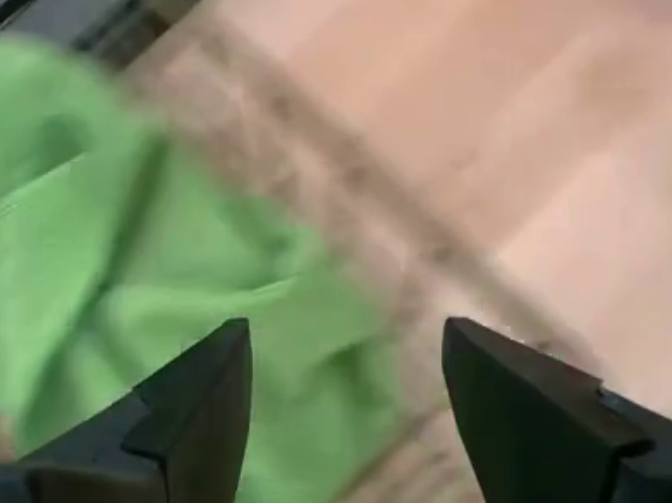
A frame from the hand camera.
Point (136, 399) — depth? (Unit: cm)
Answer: 7.1 cm
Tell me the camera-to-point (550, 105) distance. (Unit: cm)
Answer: 27.3 cm
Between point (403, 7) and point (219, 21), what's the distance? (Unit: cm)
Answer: 10.1 cm
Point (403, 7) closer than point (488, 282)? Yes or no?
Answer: No
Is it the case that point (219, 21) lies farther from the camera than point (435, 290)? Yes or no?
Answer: Yes
